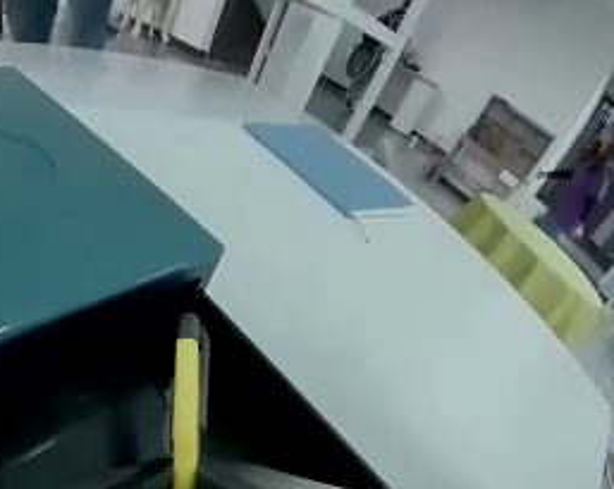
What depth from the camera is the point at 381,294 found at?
33.8cm

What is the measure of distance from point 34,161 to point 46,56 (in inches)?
39.71

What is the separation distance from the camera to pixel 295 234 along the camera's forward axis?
341 millimetres

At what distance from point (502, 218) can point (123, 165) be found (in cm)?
139.3

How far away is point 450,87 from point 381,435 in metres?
5.424

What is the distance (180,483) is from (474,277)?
49.0 cm

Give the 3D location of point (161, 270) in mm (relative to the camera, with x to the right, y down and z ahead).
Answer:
(-48, 8, 115)

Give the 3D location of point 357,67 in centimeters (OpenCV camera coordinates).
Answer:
(74.7, -233.6, 488.1)

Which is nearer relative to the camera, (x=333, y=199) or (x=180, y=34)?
(x=333, y=199)

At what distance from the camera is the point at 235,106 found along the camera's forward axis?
3.693 feet

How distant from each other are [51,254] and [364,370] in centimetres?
21.4

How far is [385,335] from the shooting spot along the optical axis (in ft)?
0.969

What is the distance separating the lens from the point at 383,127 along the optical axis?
487.8 cm

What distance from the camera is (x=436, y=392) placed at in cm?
27.5

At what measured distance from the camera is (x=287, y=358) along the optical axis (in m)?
0.221

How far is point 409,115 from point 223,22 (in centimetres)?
279.8

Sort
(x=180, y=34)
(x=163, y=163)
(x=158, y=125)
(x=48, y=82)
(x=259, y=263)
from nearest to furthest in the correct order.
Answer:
(x=259, y=263), (x=163, y=163), (x=158, y=125), (x=48, y=82), (x=180, y=34)

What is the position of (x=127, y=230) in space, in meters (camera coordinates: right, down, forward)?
(-0.064, -0.007, 0.122)

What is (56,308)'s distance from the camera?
8.2 centimetres

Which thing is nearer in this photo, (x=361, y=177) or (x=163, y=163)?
(x=163, y=163)

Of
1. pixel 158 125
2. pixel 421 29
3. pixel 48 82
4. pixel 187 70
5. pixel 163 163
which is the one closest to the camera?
pixel 163 163

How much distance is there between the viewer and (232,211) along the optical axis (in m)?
0.321
